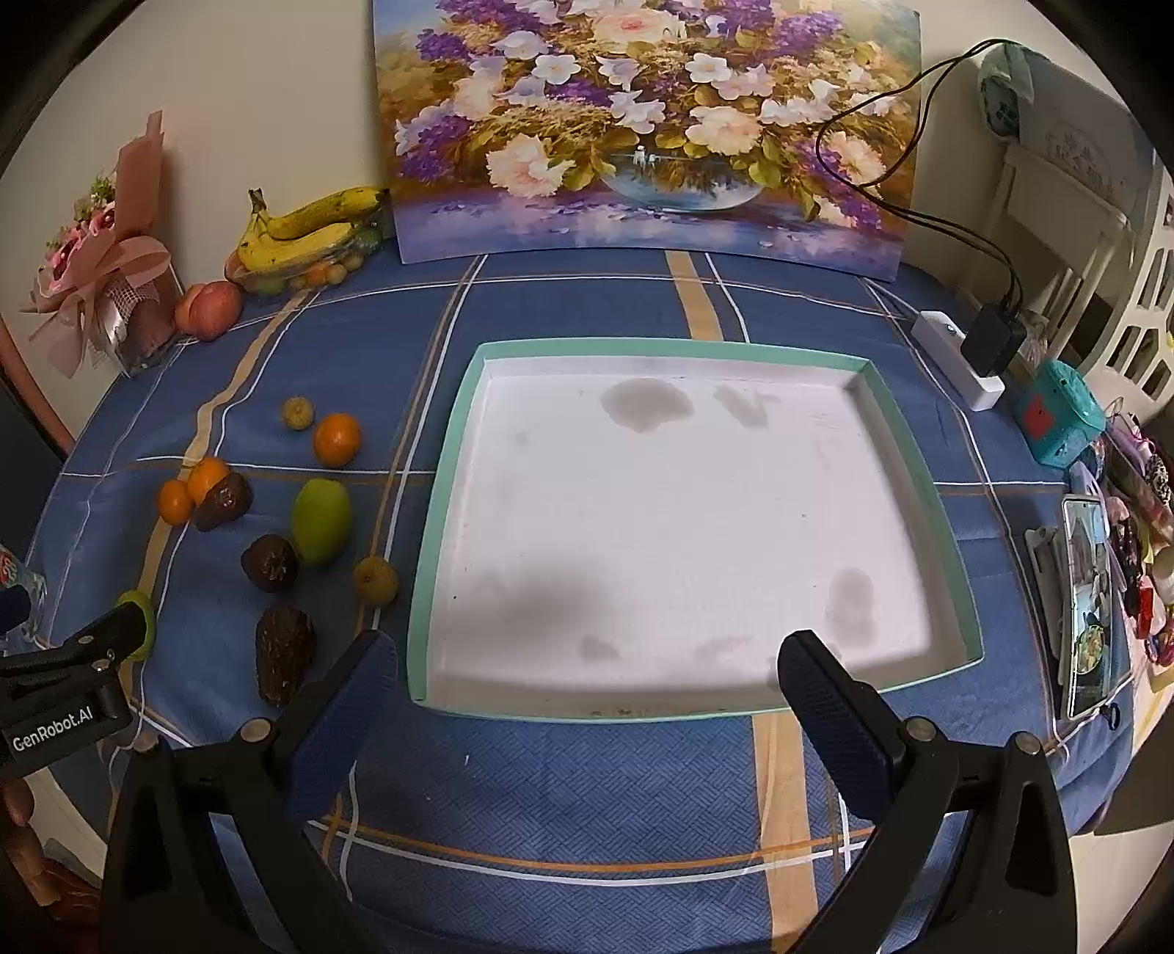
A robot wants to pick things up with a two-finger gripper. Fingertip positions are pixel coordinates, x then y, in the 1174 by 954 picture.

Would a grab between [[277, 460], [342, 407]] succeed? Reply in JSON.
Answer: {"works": false, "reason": "misses"}

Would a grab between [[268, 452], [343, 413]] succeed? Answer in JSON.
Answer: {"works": false, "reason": "misses"}

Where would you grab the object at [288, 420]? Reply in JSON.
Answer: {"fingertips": [[266, 434], [338, 401]]}

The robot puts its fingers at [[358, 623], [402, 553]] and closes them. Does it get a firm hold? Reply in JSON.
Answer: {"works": true}

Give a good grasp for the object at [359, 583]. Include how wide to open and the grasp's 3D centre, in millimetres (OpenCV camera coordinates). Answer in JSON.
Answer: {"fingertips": [[365, 637], [395, 539]], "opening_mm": 59, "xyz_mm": [-110, 44, 222]}

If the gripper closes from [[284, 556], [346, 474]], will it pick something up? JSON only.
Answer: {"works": false, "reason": "blocked"}

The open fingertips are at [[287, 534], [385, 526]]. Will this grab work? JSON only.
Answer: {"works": false, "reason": "blocked"}

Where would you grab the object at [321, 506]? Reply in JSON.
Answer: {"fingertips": [[322, 594], [332, 478]]}

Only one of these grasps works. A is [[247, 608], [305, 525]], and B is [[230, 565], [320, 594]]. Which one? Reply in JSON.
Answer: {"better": "B", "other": "blocked"}

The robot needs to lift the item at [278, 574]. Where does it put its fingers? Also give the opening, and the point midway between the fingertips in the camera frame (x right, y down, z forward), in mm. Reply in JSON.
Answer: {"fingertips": [[264, 611], [284, 533]], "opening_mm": 53, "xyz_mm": [-188, 41, 224]}

